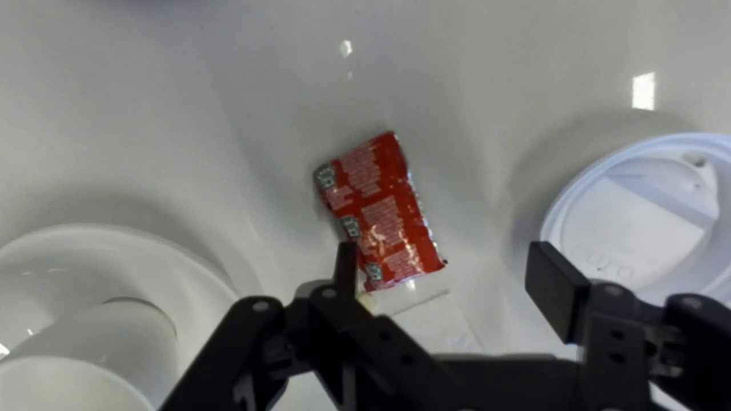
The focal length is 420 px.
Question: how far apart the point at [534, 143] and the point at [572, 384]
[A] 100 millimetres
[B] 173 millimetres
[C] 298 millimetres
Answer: A

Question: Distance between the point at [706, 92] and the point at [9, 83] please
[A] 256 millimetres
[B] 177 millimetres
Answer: A

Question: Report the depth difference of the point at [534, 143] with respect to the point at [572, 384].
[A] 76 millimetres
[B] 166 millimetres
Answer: A

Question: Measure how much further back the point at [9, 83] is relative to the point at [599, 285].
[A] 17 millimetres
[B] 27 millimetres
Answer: B

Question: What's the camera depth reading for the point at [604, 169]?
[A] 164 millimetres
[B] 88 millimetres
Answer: A

